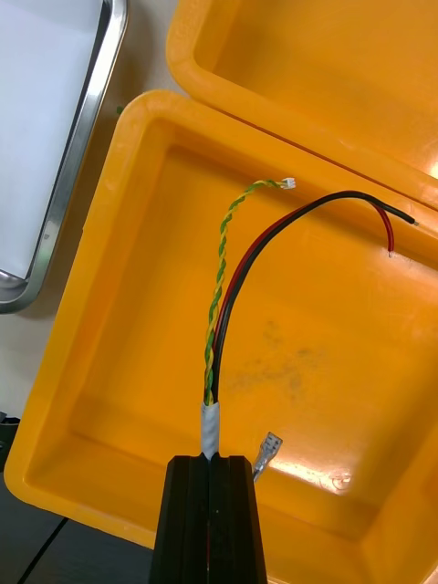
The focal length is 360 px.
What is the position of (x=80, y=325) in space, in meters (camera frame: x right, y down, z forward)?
(-0.088, 0.023, 0.242)

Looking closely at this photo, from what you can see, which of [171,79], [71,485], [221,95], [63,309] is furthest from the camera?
[71,485]

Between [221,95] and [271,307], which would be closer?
[221,95]

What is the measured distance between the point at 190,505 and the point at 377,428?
0.942ft

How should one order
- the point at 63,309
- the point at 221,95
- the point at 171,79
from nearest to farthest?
the point at 221,95 → the point at 63,309 → the point at 171,79

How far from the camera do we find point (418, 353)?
0.300 meters

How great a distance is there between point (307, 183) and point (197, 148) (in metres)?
0.082

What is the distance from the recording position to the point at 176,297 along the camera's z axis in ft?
0.968

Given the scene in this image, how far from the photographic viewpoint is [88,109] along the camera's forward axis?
0.244 meters

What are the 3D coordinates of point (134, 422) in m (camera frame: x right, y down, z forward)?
(-0.069, 0.117, 0.323)

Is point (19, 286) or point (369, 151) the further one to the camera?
point (19, 286)

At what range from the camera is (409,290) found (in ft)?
0.943

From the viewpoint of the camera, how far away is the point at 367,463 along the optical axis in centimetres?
32.6

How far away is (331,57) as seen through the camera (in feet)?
0.818

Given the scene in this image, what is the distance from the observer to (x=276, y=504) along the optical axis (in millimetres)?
340

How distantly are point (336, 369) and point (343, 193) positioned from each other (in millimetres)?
160

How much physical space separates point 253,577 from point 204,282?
23.1 cm

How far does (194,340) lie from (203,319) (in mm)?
20

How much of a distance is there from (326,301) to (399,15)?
0.673 ft

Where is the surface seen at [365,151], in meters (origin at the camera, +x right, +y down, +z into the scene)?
(0.088, -0.080, 0.203)

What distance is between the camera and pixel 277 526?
1.072 ft

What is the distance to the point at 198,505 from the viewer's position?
8.5 cm
